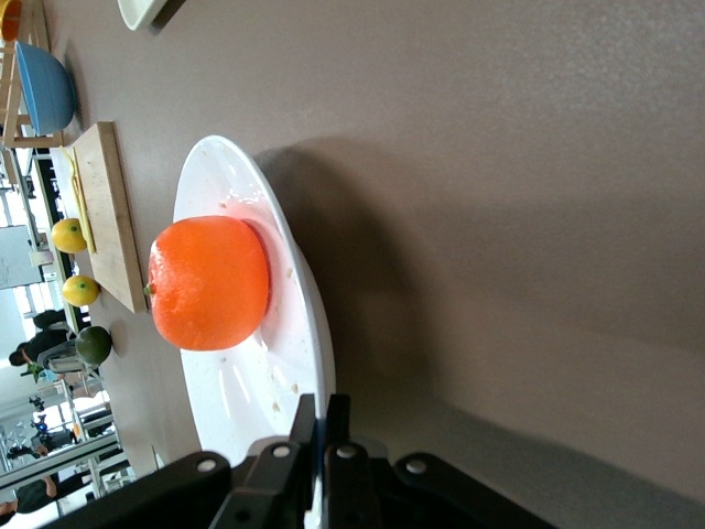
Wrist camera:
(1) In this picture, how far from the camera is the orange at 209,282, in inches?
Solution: Around 8.1 inches.
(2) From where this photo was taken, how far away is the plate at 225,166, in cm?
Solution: Estimated at 21.1 centimetres.
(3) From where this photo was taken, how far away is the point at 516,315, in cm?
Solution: Somewhere near 12.7 centimetres.
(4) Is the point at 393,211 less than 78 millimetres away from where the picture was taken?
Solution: no
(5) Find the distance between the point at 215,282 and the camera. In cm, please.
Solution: Approximately 20.6 centimetres.
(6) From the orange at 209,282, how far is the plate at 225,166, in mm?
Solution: My estimate is 58 millimetres.
